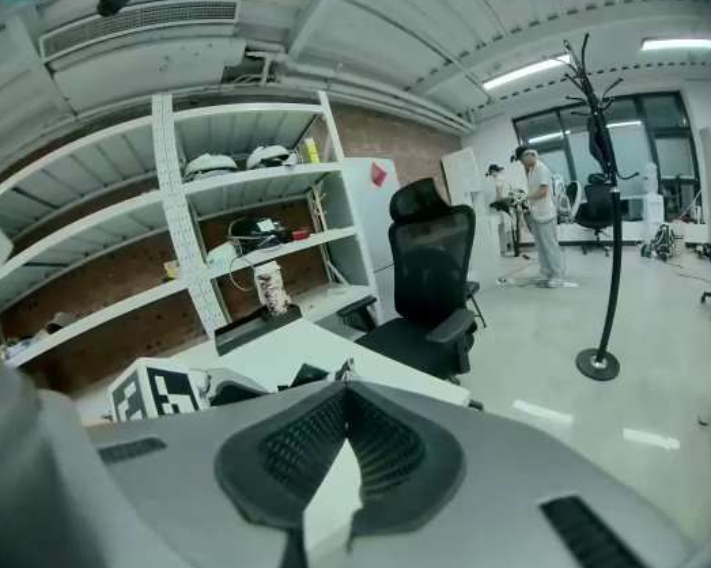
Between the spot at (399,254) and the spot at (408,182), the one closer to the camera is the spot at (399,254).
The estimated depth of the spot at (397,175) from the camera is 2.44 meters.
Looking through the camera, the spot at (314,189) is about 1.24 meters away.
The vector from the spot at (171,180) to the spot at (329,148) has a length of 0.98 meters.
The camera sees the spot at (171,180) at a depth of 0.69 meters.
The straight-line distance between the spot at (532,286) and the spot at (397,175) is 2.10 meters.
